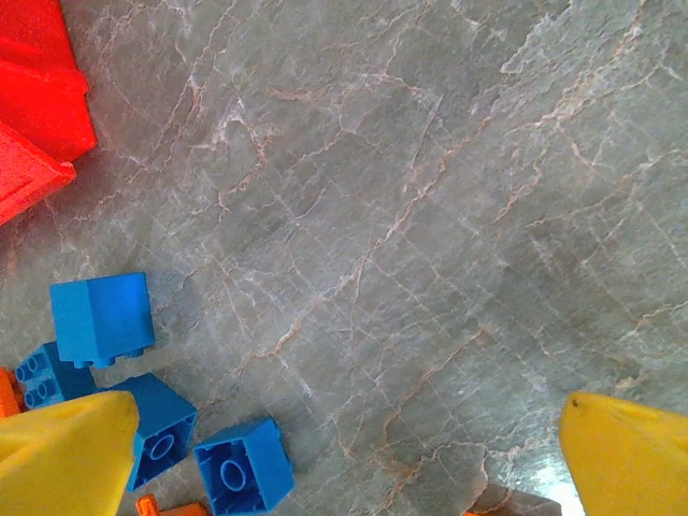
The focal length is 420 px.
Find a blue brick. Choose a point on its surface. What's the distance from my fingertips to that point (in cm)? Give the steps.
Where the fingertips would meet: pixel (350, 412), depth ≈ 9.3 cm
Blue brick: pixel (244, 467), depth ≈ 17.1 cm
Ahead = object depth - fingertip depth = 17.1 - 9.3 = 7.8 cm
Right of the fingertips ≈ -4.3 cm
Down from the fingertips ≈ 5.2 cm
Total distance = √(ahead² + right² + down²) = √(7.8² + (-4.3)² + 5.2²) = 10.3 cm
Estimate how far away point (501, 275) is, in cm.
14.1
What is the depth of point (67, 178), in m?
0.201
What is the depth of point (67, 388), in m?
0.235
